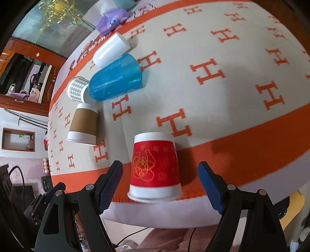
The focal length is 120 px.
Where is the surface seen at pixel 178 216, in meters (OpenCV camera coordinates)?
(0.031, 0.137, 0.157)

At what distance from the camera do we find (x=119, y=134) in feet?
0.708

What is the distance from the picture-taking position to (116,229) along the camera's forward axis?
3.080ft

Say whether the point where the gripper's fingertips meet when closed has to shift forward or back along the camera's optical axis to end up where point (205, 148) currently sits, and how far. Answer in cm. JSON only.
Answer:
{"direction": "forward", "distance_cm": 2.6}

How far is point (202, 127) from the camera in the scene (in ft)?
0.524

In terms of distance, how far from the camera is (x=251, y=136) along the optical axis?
129 mm

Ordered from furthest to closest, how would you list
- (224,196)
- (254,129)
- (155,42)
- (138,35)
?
(138,35) → (155,42) → (254,129) → (224,196)

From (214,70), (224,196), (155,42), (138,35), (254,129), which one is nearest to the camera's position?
(224,196)

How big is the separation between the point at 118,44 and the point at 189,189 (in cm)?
32.0

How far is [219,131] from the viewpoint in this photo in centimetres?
15.0

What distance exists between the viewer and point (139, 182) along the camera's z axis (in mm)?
118

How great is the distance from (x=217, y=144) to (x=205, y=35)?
21.5cm

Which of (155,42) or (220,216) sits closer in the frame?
(220,216)

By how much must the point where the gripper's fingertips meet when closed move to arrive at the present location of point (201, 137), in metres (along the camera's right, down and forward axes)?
(0.057, -0.031, 0.030)

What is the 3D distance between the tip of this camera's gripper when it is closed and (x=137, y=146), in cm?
3.5

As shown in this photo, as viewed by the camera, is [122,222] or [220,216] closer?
[220,216]

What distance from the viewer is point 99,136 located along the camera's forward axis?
0.240m

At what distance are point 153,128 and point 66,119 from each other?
0.364 m

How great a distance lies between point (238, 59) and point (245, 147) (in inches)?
5.75

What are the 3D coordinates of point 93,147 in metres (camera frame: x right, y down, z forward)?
(-0.154, 0.033, 0.245)

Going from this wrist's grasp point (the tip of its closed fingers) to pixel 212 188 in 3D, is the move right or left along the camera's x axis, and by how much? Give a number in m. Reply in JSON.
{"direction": "right", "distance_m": 0.040}

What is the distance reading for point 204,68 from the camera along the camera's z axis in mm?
165

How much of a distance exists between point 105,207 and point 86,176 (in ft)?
0.809

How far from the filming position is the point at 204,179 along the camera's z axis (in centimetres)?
9.6

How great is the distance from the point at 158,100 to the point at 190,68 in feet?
0.260

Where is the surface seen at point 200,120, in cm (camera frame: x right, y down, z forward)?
(5.8, -1.8, 16.2)
